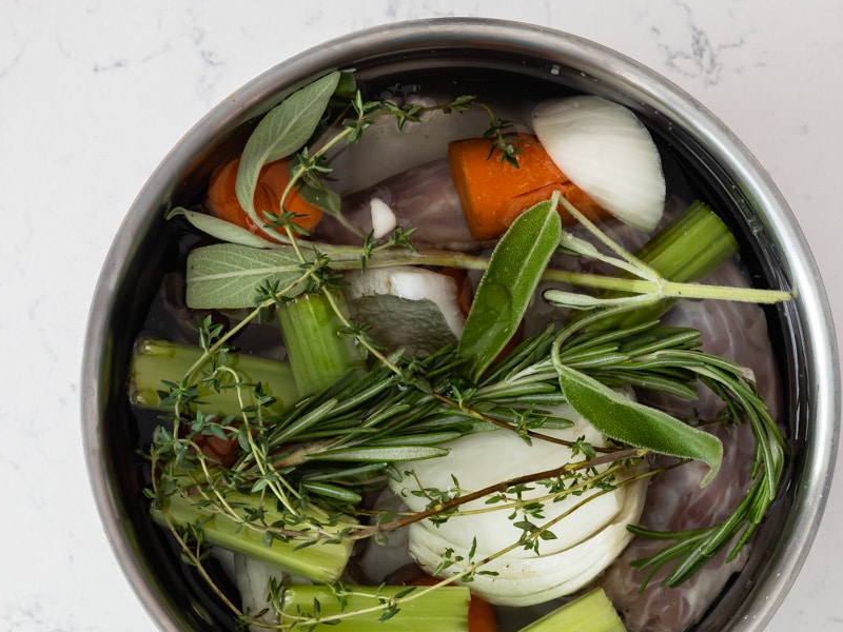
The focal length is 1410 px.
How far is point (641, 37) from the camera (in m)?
0.456
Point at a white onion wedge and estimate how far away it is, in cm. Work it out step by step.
Location: (497, 527)
Endpoints: (394, 492), (627, 537)
Size in pixels = √((627 - 394)² + (537 - 492)²) = 237 px
Actual size ≈ 6.9 cm
Depth = focal length · actual size / size in pixels = 1410 · 6.9 / 237 = 41.1 cm
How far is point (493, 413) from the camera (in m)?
0.401
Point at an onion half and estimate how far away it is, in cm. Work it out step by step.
Location: (605, 156)
Endpoints: (549, 100), (662, 215)
Size in pixels = √((662 - 549)² + (215 - 100)²) = 161 px
Actual size ≈ 4.8 cm
Depth = focal length · actual size / size in pixels = 1410 · 4.8 / 161 = 42.0 cm
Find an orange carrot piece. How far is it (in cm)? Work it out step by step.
Location: (508, 183)
Endpoints: (453, 177), (605, 211)
Size in pixels = √((605 - 453)² + (211 - 177)²) = 156 px
Actual size ≈ 4.6 cm
Depth = focal length · actual size / size in pixels = 1410 · 4.6 / 156 = 41.6 cm
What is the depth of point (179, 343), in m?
0.424
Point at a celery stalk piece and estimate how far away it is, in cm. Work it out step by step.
Location: (255, 537)
Endpoints: (154, 505), (346, 565)
Size in pixels = √((346 - 154)² + (565 - 505)²) = 201 px
Actual size ≈ 5.9 cm
Depth = focal length · actual size / size in pixels = 1410 · 5.9 / 201 = 41.4 cm
